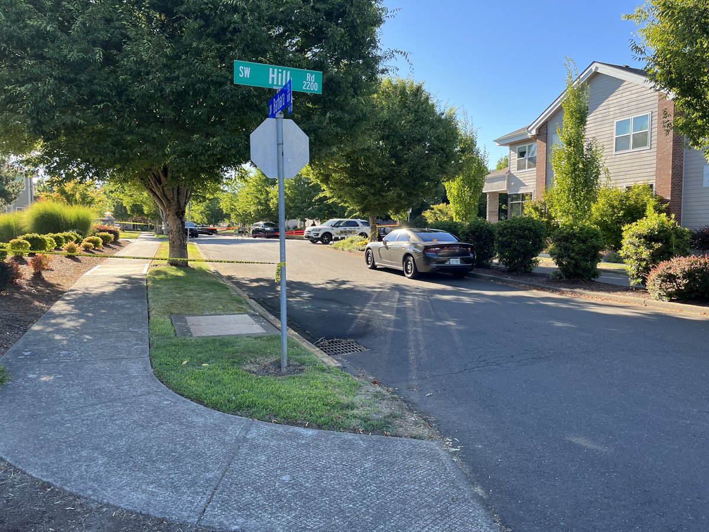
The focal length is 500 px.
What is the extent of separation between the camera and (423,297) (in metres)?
10.9

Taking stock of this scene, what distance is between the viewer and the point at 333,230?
1361 inches

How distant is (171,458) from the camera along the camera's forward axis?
341 centimetres

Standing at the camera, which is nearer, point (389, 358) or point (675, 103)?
point (389, 358)

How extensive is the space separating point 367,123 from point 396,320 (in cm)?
652

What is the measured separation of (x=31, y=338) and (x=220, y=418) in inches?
150

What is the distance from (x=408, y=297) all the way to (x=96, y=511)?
8475 millimetres

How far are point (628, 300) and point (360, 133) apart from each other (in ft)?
24.7

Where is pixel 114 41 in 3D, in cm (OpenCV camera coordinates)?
(-483, -452, 1006)

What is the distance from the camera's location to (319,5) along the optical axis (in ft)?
37.7

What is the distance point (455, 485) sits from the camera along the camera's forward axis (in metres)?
3.20

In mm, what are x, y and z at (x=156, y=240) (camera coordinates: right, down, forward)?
(-14438, -1829, 36438)

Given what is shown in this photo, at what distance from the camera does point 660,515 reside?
2875 millimetres

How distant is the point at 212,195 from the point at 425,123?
977 centimetres

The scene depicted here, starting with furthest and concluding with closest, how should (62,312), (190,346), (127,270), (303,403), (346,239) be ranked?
(346,239), (127,270), (62,312), (190,346), (303,403)

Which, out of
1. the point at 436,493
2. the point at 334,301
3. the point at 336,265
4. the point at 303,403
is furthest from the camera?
the point at 336,265

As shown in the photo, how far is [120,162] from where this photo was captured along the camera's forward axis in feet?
36.8

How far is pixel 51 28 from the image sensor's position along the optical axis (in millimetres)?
9312

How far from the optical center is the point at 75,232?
2005 cm

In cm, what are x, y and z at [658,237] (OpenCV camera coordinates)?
(654, -60, 1077)

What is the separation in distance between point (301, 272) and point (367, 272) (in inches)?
82.8

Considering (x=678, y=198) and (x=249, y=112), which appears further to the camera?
(x=678, y=198)

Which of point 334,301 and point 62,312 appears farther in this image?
point 334,301
